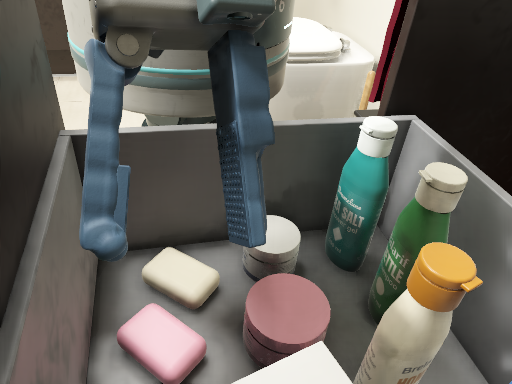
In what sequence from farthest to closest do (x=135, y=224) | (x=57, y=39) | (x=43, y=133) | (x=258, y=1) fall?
(x=57, y=39) > (x=135, y=224) > (x=43, y=133) > (x=258, y=1)

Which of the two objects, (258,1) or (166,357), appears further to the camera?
(166,357)

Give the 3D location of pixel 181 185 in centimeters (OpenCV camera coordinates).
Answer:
(-8.4, -0.7, 45.2)

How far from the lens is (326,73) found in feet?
3.986

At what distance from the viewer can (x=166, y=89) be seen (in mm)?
523

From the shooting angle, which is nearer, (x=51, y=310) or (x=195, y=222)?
(x=51, y=310)

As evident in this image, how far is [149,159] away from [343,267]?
0.261 meters

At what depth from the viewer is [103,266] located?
1.536ft

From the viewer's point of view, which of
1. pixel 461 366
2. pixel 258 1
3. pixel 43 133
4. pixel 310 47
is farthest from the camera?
pixel 310 47

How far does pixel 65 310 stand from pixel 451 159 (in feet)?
1.268

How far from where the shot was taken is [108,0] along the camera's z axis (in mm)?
173

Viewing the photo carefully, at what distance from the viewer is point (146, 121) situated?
2.348ft

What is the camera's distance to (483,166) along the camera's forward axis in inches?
22.97

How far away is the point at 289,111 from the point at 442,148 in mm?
903

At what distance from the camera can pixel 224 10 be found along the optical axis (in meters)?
0.174

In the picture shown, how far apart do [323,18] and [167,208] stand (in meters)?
1.438

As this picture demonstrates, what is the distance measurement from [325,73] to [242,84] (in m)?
1.077

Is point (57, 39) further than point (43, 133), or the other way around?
point (57, 39)

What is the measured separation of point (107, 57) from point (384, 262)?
12.75 inches

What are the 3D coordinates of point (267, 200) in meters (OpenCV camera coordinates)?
(0.014, 0.011, 0.496)

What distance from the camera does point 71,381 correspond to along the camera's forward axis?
312 mm

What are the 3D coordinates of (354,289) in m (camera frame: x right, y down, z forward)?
(0.116, 0.114, 0.469)

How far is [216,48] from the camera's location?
0.220 m
